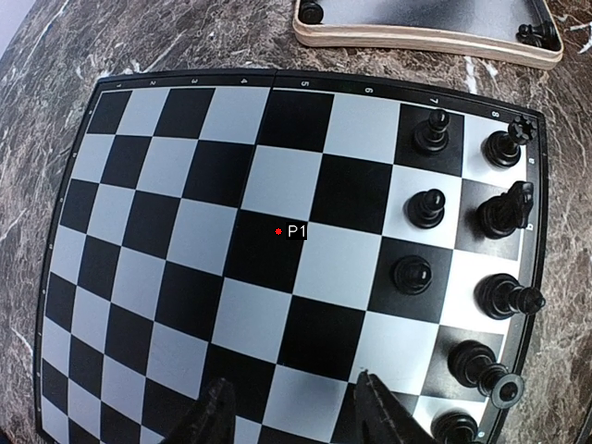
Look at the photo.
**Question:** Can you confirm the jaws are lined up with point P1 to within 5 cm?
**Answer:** yep

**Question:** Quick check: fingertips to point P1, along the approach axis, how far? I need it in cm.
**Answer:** 6.1

